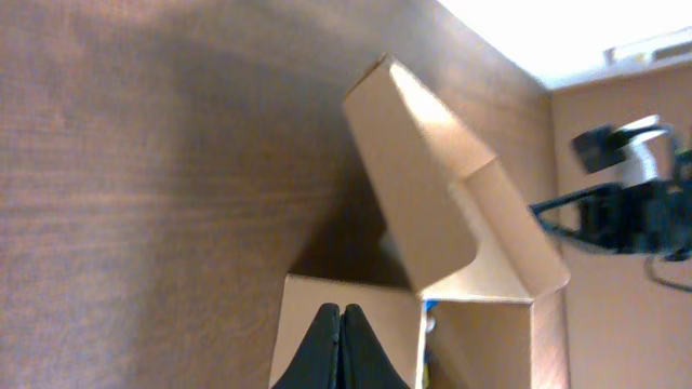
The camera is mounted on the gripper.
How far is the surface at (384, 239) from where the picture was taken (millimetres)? 309
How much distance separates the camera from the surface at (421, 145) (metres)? 0.184
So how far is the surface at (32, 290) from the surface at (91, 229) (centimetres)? 3.0
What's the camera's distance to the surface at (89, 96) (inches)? 6.1
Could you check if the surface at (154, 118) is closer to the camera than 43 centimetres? yes
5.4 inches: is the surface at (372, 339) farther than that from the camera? no
